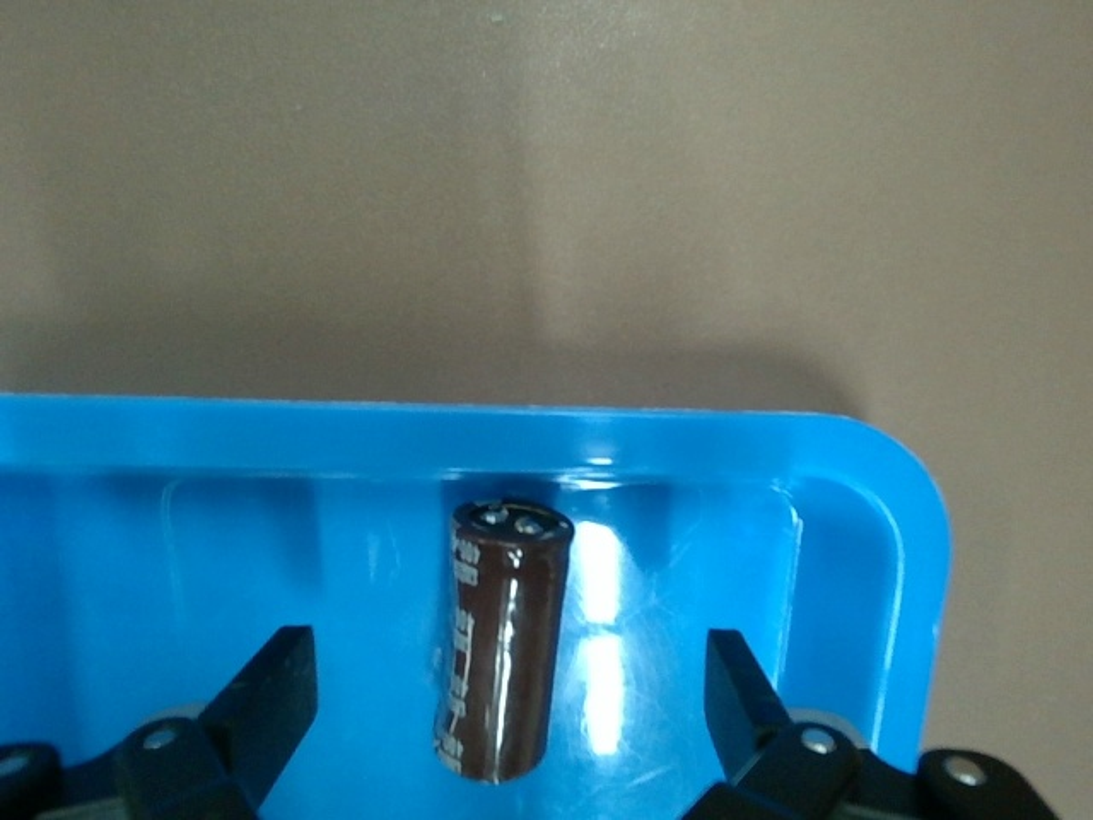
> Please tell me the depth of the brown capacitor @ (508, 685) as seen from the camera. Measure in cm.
15.1
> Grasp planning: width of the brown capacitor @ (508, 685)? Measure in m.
0.024
